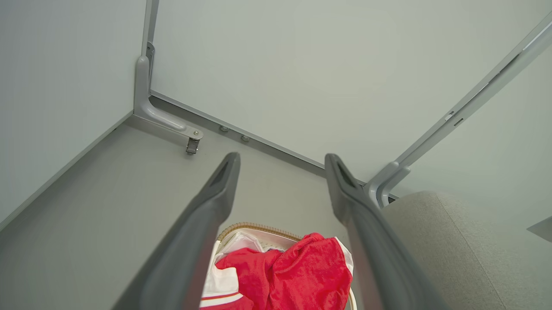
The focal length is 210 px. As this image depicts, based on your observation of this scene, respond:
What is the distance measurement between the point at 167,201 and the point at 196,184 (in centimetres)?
10.9

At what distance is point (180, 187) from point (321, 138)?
0.554 metres

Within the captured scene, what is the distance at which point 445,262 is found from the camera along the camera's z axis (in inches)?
19.25

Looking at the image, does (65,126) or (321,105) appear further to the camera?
(321,105)

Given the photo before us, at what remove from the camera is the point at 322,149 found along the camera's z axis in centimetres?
88.5

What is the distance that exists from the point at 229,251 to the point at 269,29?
2.083ft

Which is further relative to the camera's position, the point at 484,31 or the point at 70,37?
the point at 484,31

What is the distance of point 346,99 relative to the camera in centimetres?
75.1

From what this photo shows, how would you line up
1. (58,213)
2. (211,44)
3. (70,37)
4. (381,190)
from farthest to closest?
(381,190) > (211,44) > (58,213) > (70,37)

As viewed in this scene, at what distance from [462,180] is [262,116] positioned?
0.961 meters

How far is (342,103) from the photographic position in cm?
76.2

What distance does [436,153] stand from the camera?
87.1 centimetres

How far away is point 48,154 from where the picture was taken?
389 mm

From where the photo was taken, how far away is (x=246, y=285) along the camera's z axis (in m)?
0.423

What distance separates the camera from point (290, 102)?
770 millimetres

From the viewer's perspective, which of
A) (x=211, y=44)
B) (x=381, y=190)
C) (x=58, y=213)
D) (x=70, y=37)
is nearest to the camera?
(x=70, y=37)

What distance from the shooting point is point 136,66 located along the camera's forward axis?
1.889ft

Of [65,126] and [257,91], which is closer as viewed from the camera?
[65,126]

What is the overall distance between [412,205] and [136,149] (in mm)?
905

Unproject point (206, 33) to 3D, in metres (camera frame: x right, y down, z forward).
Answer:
(-0.226, -0.402, 0.650)

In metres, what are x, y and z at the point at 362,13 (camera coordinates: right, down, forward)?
(0.239, -0.422, 0.587)

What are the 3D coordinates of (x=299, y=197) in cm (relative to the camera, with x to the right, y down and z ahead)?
(8.8, 14.8, 85.9)

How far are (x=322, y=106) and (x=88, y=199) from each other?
2.497 ft
